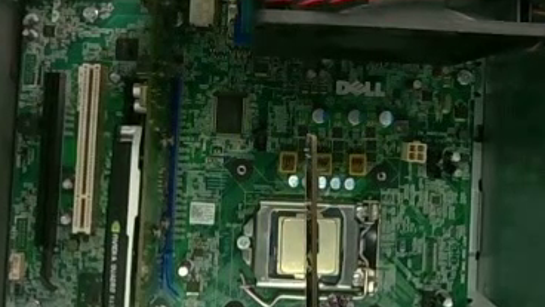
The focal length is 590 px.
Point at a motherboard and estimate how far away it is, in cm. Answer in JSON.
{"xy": [162, 174], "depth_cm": 27.7}
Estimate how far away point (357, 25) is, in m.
0.172
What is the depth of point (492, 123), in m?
0.313
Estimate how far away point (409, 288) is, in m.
0.313
